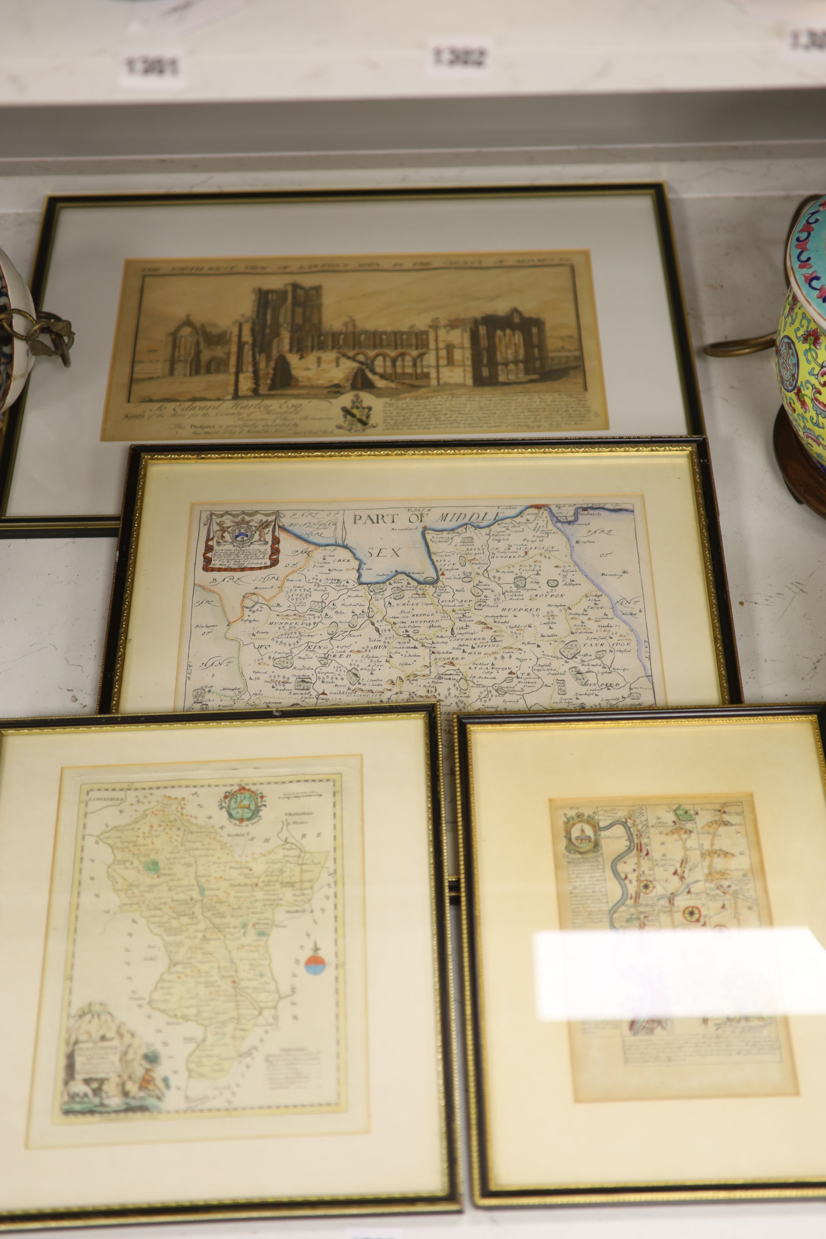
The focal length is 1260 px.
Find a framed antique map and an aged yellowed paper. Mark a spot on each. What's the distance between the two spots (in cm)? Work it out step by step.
Framed antique map: at (417, 579), depth ~ 84.8 cm
Aged yellowed paper: at (357, 347), depth ~ 92.4 cm
Difference in the image plane ~ 17.8 cm
Depth difference = 92.4 - 84.8 = 7.6 cm
Distance = sqrt(difference in the image plane**2 + depth difference**2) = sqrt(17.8**2 + 7.6**2) = 19.4 cm
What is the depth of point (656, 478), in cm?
87.4
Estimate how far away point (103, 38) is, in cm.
64.4
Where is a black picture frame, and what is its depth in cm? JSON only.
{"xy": [385, 446], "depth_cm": 87.3}
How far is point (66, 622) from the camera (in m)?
0.849
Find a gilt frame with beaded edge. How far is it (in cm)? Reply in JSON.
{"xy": [466, 464], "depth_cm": 87.5}
